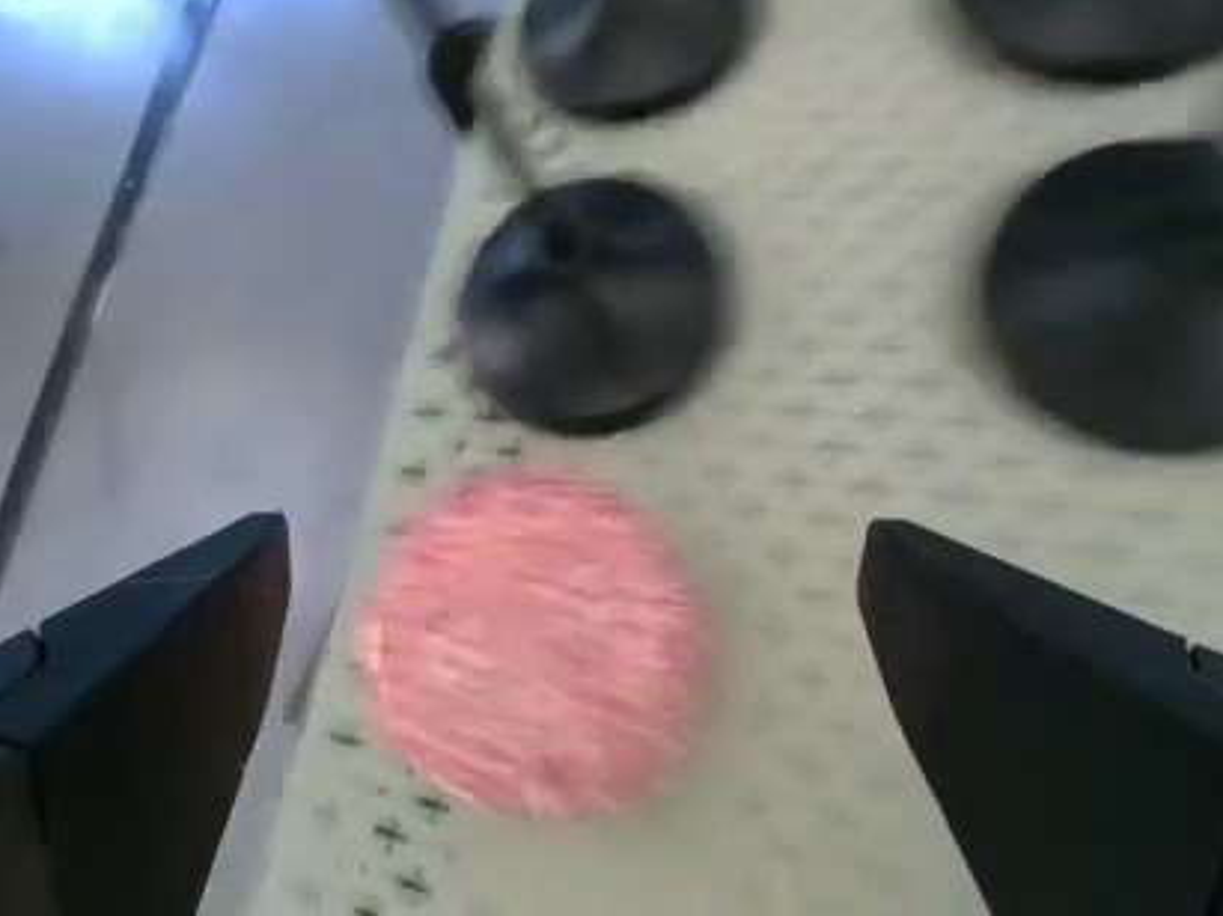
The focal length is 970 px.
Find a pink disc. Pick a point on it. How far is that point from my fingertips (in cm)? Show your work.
Where the fingertips would meet: at (571, 559), depth ≈ 11.0 cm
Pink disc: at (528, 646), depth ≈ 16.1 cm
Forward = object depth − fingertip depth = 16.1 − 11.0 = 5.1 cm
Right of the fingertips ≈ -0.2 cm
Down from the fingertips ≈ 2.4 cm
Total distance = √(forward² + right² + down²) = √(5.1² + (-0.2)² + 2.4²) = 5.6 cm
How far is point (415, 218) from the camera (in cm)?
158.4
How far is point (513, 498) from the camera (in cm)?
17.2
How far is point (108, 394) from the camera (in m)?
1.684
